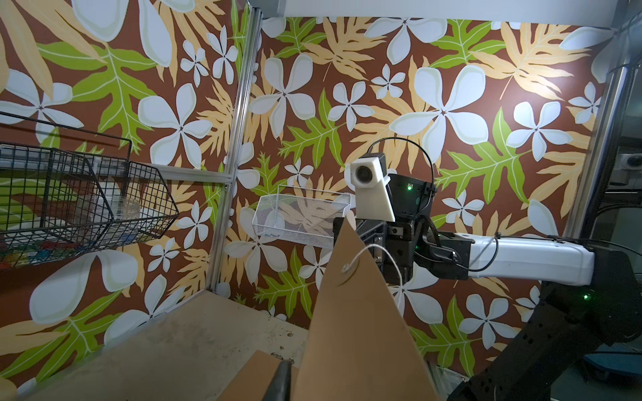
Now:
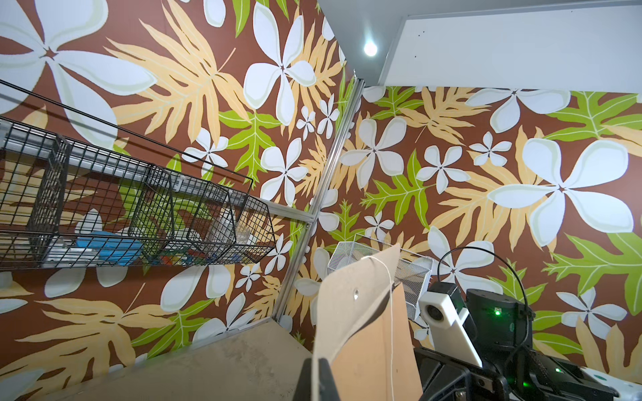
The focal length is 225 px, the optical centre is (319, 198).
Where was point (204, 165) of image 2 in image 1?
[38, 127]
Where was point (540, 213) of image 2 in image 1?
[428, 136]
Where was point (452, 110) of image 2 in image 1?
[354, 43]
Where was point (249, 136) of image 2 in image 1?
[108, 82]
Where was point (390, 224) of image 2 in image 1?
[310, 169]
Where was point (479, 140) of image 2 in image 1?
[379, 73]
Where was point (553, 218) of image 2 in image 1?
[438, 139]
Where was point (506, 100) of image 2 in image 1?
[399, 30]
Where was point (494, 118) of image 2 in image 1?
[390, 49]
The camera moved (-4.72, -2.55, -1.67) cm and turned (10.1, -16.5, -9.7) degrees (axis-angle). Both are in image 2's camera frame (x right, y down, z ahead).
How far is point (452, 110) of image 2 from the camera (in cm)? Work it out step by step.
Same point in image 1: (354, 43)
Lens distortion: small, but non-square pixels can throw off triangulation
Depth ≈ 69.5 cm
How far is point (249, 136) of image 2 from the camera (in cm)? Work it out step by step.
Same point in image 1: (108, 82)
Lens distortion: small, but non-square pixels can throw off triangulation
Depth ≈ 55.0 cm
